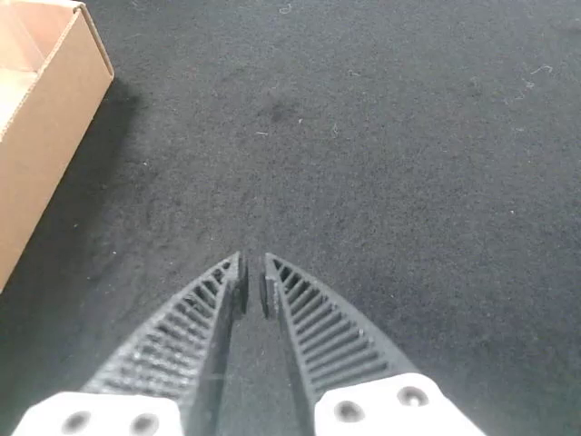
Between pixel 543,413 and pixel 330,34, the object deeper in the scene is pixel 330,34.
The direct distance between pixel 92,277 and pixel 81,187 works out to 2.2 in.
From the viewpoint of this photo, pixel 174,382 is 3.3 in away.
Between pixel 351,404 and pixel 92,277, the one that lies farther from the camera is pixel 92,277.
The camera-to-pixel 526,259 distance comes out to 7.9 in.
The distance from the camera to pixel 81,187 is 8.9 in.
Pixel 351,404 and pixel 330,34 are 10.4 in apart.
